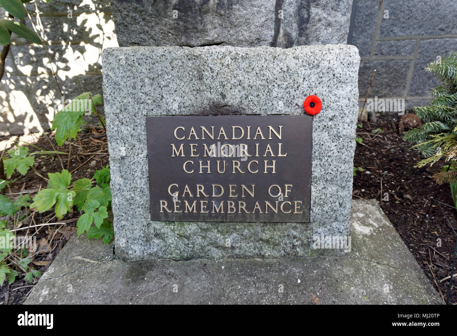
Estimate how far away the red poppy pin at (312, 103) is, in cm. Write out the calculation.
Edges: (312, 94), (312, 115)
Actual size ~ 4.5 cm
Size in the image = 115 - 94 = 21 px
Focal length ~ 340 px
Depth = focal length * actual size / size in the image = 340 * 4.5 / 21 = 72.9 cm
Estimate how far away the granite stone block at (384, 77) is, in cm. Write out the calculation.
Edges: (358, 78), (406, 78)
Actual size ~ 20.0 cm
Size in the image = 406 - 358 = 48 px
Depth = focal length * actual size / size in the image = 340 * 20.0 / 48 = 141.7 cm
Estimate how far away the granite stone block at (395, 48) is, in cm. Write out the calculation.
Edges: (375, 48), (414, 47)
Actual size ~ 15.6 cm
Size in the image = sqrt((414 - 375)**2 + (48 - 47)**2) = 39 px
Depth = focal length * actual size / size in the image = 340 * 15.6 / 39 = 136.0 cm
